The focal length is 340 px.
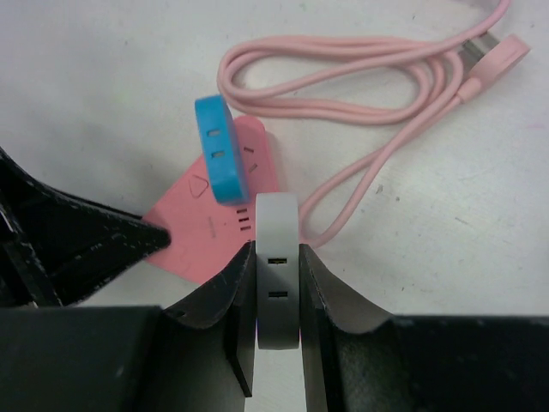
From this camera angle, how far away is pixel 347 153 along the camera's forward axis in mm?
260

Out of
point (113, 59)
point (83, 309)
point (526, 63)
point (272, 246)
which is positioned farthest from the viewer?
point (113, 59)

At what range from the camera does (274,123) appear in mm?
271

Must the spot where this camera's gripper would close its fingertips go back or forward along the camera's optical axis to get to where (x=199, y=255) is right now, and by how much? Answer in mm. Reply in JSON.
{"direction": "forward", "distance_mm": 97}

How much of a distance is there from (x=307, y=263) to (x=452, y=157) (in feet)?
0.602

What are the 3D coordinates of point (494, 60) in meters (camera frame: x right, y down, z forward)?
(0.137, -0.097, 0.214)

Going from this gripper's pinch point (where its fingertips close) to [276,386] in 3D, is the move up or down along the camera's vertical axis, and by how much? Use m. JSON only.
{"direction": "down", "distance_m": 0.124}

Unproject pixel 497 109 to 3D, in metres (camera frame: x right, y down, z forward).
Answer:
(0.155, -0.073, 0.239)

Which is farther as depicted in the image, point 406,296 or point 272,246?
point 406,296

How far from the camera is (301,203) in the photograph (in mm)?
267

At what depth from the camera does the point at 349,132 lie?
260mm

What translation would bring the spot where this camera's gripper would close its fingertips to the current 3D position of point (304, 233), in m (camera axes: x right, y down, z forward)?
(0.019, 0.000, 0.117)

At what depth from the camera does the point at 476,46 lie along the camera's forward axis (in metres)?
0.230

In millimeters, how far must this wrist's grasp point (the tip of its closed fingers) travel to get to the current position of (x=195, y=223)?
115

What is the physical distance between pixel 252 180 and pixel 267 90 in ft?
0.218

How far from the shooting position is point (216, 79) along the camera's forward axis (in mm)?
280

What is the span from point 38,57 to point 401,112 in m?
0.332

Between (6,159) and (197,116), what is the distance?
0.093 m

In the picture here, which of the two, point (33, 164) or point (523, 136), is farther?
point (33, 164)

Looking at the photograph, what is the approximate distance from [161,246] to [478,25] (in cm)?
26.9

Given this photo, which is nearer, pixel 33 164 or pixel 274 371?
pixel 274 371

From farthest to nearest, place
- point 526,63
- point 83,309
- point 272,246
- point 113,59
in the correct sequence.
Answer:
point 113,59 → point 526,63 → point 272,246 → point 83,309

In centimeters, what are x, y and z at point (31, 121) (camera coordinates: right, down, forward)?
(-23.7, -8.5, 31.6)

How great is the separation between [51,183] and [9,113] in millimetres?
82

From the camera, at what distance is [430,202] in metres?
0.249

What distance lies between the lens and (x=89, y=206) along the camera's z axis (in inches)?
7.85

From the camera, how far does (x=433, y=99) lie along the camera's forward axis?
0.243m
